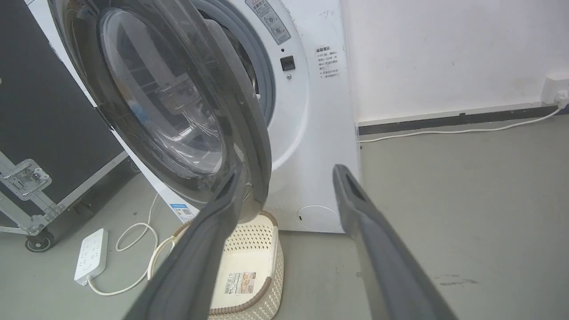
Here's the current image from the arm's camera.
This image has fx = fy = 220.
1. Now find how far the spot at [394, 43] is from the spot at [416, 14]. (Unit: cm) Round it. Return JSON.
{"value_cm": 10}
2. Please give distance of the spot at [291, 278] from the spot at [286, 95]. (Unit: cm) Round it. Return JSON.
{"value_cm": 45}
3. Tell me the distance from the camera to the spot at [157, 197]. (Unit: cm) Round it. Return JSON.
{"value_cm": 103}
4. How distant is the spot at [285, 250] from the spot at [157, 197]? (Unit: cm) Round it. Return JSON.
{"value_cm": 74}
5. Camera-wise, the spot at [291, 278] or the spot at [416, 14], which is closer? Return JSON.
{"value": "spot at [291, 278]"}
6. distance from camera to the spot at [394, 43]? (Unit: cm) Round it. Return JSON.
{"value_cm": 74}
